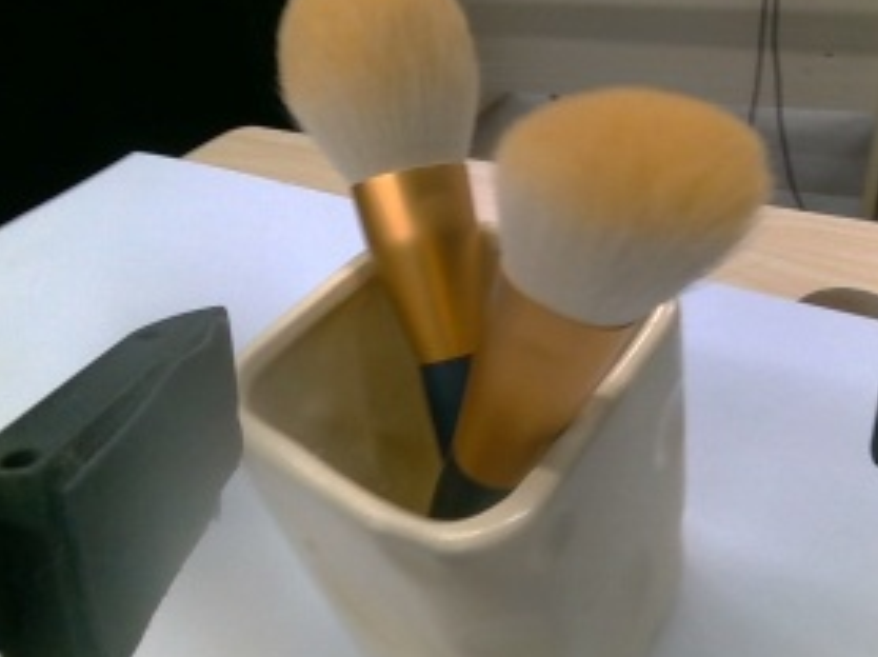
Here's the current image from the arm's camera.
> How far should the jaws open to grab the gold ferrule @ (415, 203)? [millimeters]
Around 25 mm.
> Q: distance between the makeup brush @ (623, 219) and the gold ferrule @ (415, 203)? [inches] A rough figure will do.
Around 3 in.
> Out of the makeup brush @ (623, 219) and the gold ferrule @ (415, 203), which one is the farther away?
The gold ferrule.
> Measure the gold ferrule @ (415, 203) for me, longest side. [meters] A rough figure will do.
Around 0.04 m.
